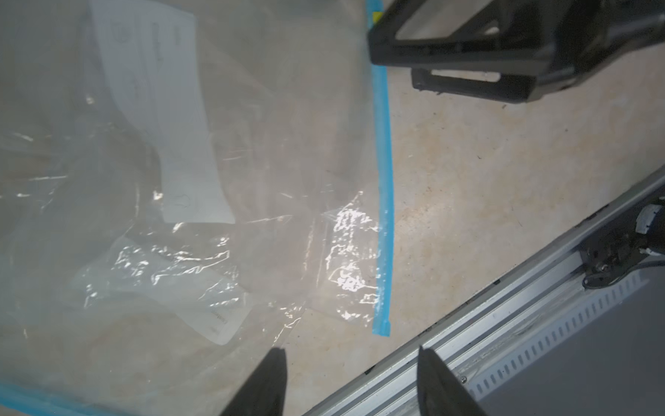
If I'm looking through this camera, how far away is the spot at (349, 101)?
Looks like 225 millimetres.
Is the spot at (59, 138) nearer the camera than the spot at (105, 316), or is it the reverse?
The spot at (59, 138) is closer.
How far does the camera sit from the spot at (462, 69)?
112 millimetres or so.
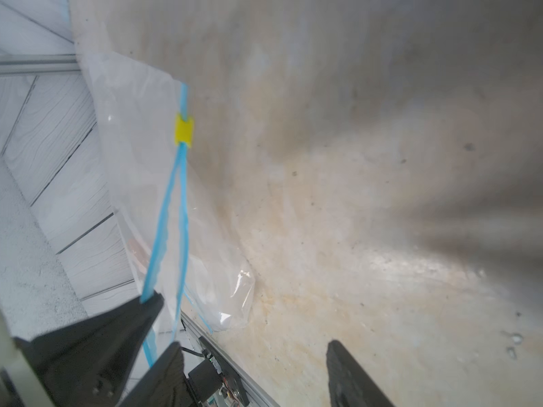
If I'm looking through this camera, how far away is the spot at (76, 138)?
Looks like 558 millimetres.
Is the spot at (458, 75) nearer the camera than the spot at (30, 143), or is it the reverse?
The spot at (458, 75) is closer.
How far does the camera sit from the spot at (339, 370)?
79 millimetres or so.
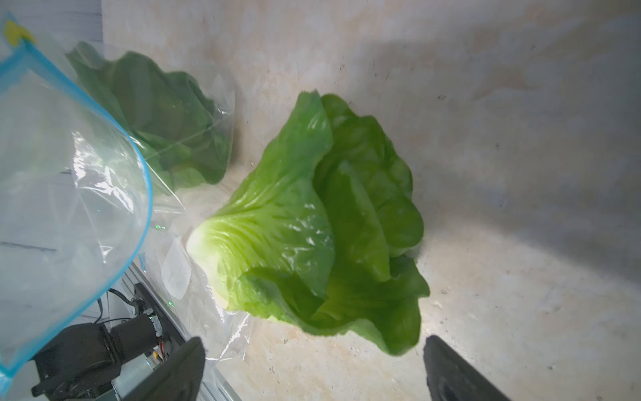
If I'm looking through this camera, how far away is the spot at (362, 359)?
Looks like 192 millimetres.
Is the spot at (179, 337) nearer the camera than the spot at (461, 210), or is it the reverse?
The spot at (461, 210) is closer.
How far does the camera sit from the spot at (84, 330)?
347 millimetres or so.
